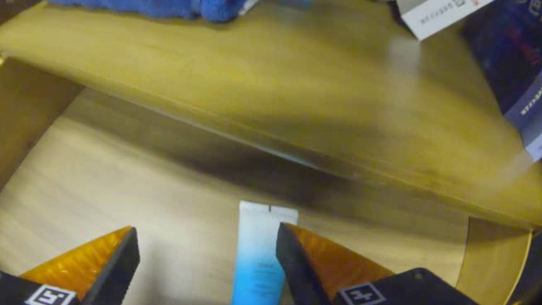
[request] What is the depth value of pixel (70, 63)?
[reply] 106 mm
[request] Depth estimate for the worktop at (255, 68), please.
[reply] 132 mm
[request] Depth estimate for pixel (441, 93), please.
[reply] 169 mm
[request] How far from the worktop at (255, 68) is pixel (310, 70)?
[reply] 31 mm
[request] Which is at a greater distance from the camera, pixel (87, 263) or pixel (207, 301)?
[reply] Pixel (207, 301)
[request] If you measured from the camera, would pixel (32, 81) or pixel (114, 43) be closer?
[reply] Pixel (114, 43)
[request] Find the distance between pixel (310, 70) and the camera.
[reply] 142 mm
[request] Compute the norm of the vector from pixel (87, 263) to pixel (32, 81).
[reply] 179 mm
